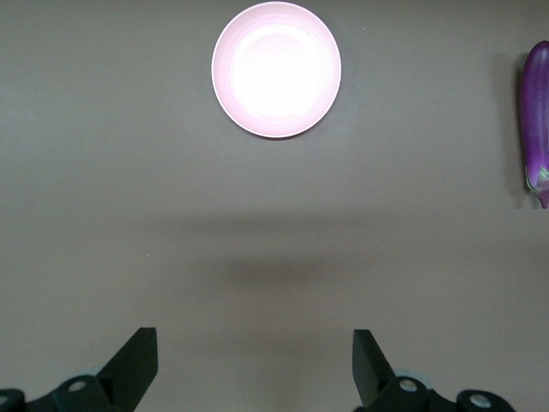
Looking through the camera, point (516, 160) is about 21.3 inches away.
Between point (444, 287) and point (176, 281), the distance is 18.4 inches.
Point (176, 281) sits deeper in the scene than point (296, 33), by 3.0 inches.
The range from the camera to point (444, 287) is 22.5 inches.
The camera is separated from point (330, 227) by 22.1 inches.
